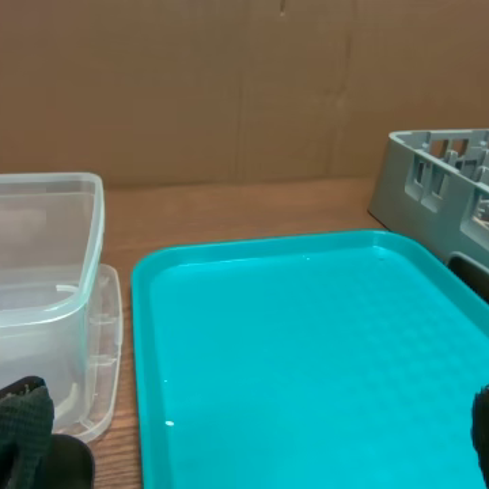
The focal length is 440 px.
### How far forward, along the gripper's axis, is the teal tray seen at (322, 348) from the tips of the jaws? Report lengths in centimeters. Roughly is fine. Say it as you would aloud.
Twenty-one centimetres.

### does the tool need to go right to center on the teal tray seen at (322, 348)
(Y/N)
Y.

